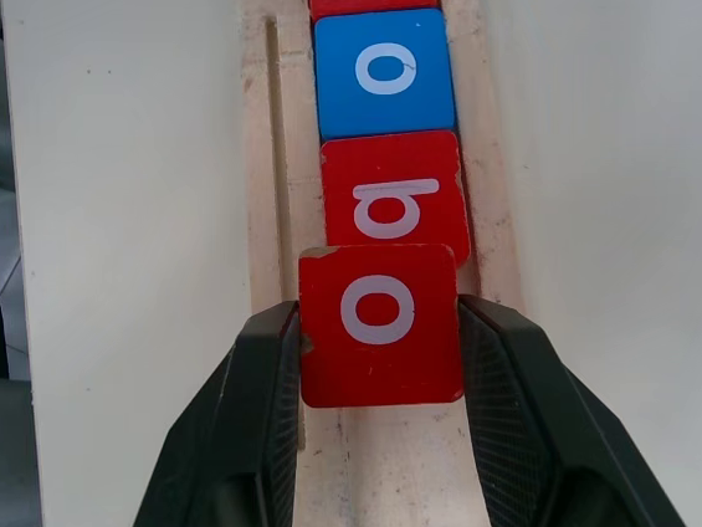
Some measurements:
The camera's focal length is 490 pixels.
Depth estimate for the point at 531,134, please. Round it. Answer: 0.12 m
The point at 353,327 and the point at 290,67: which is further from the camera? Answer: the point at 290,67
Not the pixel distance, the real one: how far is the long pale wooden tray at 257,160 from the point at 531,134? Round it. Answer: 0.07 m
How far from the point at 353,327 is the point at 426,49? Round it. Answer: 0.07 m
Tell me the distance between the point at 454,77 and the point at 290,67. Round it. Answer: 0.04 m
Is the point at 426,49 in excess of 0.2 m from the lens? Yes or no? Answer: no
